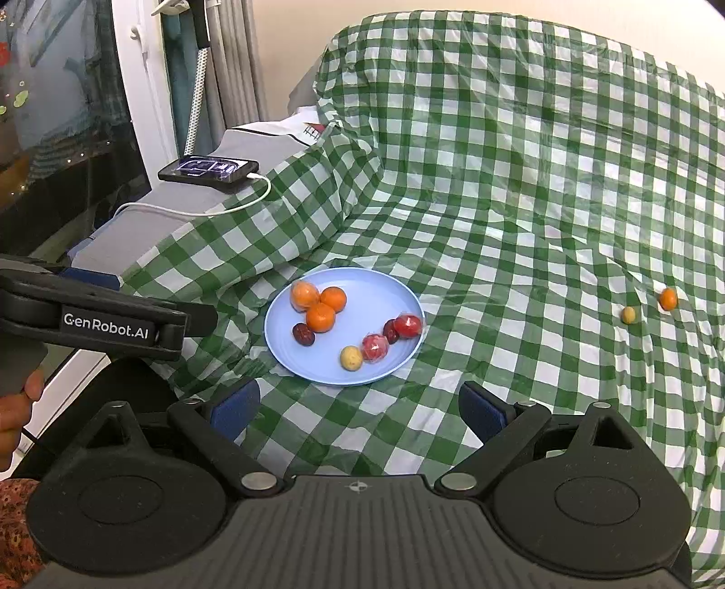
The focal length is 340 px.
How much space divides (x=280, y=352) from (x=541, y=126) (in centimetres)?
64.6

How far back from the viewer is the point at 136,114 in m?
0.814

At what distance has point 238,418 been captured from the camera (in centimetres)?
10.7

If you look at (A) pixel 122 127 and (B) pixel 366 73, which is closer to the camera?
(B) pixel 366 73

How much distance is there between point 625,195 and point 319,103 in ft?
2.235

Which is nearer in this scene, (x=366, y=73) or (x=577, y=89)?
(x=577, y=89)

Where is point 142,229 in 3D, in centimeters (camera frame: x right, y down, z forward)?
(-27.2, -9.3, 35.7)

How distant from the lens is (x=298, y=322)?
44.3cm

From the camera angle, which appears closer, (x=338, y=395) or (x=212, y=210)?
(x=338, y=395)

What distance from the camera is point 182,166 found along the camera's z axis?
455 mm

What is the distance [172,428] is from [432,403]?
0.319 meters

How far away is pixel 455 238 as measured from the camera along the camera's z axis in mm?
581

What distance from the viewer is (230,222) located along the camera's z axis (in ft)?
1.402

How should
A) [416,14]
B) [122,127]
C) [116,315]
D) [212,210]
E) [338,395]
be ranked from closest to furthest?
[116,315]
[338,395]
[212,210]
[416,14]
[122,127]

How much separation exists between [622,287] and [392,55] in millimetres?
656

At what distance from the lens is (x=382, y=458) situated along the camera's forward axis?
31.1cm

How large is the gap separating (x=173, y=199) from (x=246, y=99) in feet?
2.399

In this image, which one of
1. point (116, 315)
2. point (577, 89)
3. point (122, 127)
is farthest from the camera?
point (122, 127)

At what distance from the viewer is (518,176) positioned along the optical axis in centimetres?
60.1

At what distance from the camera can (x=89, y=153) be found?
3.434 ft

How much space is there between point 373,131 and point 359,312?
46.2 centimetres

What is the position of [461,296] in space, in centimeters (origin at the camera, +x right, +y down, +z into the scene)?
(14.6, -0.9, 47.5)

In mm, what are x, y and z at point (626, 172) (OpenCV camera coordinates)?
(552, -268, 498)
